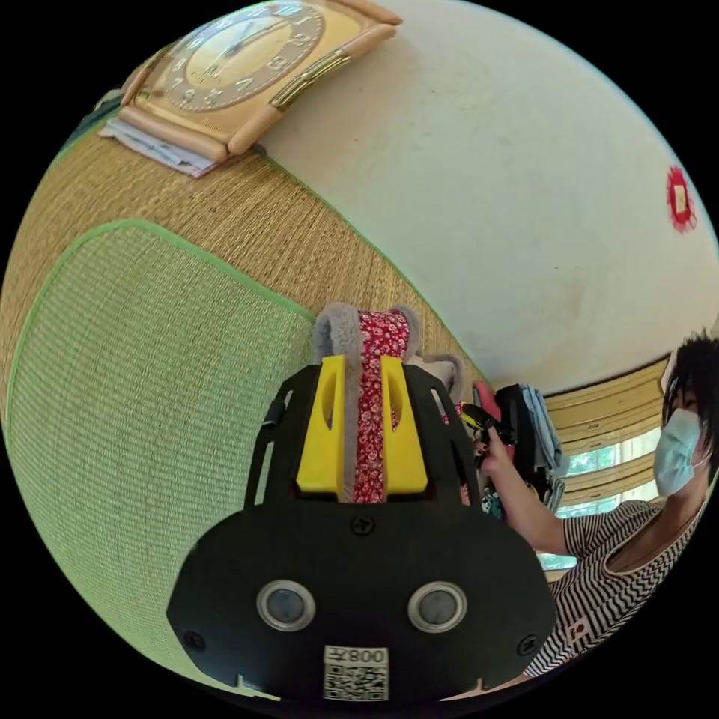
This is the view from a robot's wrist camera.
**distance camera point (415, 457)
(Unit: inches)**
approx. 2.8 in

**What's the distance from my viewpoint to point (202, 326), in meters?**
approx. 0.168 m

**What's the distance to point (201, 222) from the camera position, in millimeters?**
approx. 168 mm

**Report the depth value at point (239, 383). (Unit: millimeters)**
approx. 186 mm

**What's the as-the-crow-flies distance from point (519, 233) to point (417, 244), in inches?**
approx. 8.7 in

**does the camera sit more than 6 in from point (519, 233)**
yes

